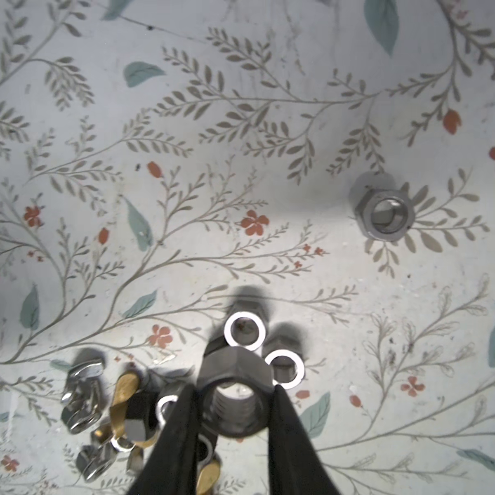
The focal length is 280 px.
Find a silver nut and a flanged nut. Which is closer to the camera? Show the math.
Silver nut: pixel (245, 324), depth ~ 16.8 cm
Flanged nut: pixel (385, 210), depth ~ 14.6 cm
Comparison: 14.6 < 16.8
Closer to the camera: flanged nut
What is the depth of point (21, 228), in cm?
17.6
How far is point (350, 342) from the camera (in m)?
0.162
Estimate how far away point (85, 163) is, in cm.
16.4
